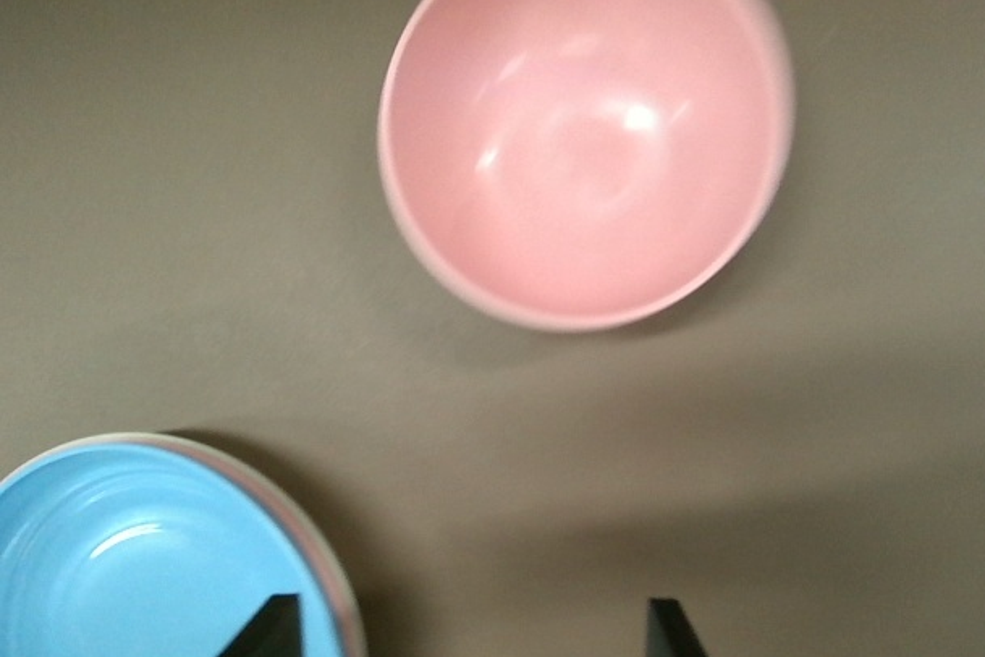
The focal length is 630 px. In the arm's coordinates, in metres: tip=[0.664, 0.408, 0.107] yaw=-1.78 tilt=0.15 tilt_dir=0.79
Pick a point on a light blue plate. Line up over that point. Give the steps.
Light blue plate: pixel (138, 560)
Where the gripper would land: (527, 513)
Gap right in the picture ≈ -0.181 m
Gap up in the picture ≈ -0.023 m
Picture right, in the arm's axes = (cos(yaw), sin(yaw)) = (cos(-1.78), sin(-1.78)) = (-0.208, -0.978)
Picture up, in the arm's axes = (-sin(yaw), cos(yaw)) = (0.978, -0.208)
Move = gap right × picture right + gap up × picture up = -0.181 × (-0.208, -0.978) + (-0.023) × (0.978, -0.208) = (0.015, 0.182) m
Target = tip + move = (0.664, 0.408) + (0.015, 0.182) = (0.679, 0.590) m
Distance to move = √(0.015² + 0.182²) = 0.183 m
Lined up before the move (within 0.02 m)? 0.183 ≥ 0.02, so no
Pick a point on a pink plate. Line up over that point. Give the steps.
Pink plate: pixel (584, 151)
Where the gripper would land: (527, 513)
Gap right in the picture ≈ 0.027 m
Gap up in the picture ≈ 0.153 m
Picture right, in the arm's axes = (cos(yaw), sin(yaw)) = (cos(-1.78), sin(-1.78)) = (-0.208, -0.978)
Picture up, in the arm's axes = (-sin(yaw), cos(yaw)) = (0.978, -0.208)
Move = gap right × picture right + gap up × picture up = 0.027 × (-0.208, -0.978) + 0.153 × (0.978, -0.208) = (0.144, -0.058) m
Target = tip + move = (0.664, 0.408) + (0.144, -0.058) = (0.808, 0.350) m
Distance to move = √(0.144² + (-0.058)²) = 0.155 m
Lined up before the move (within 0.02 m)? 0.155 ≥ 0.02, so no
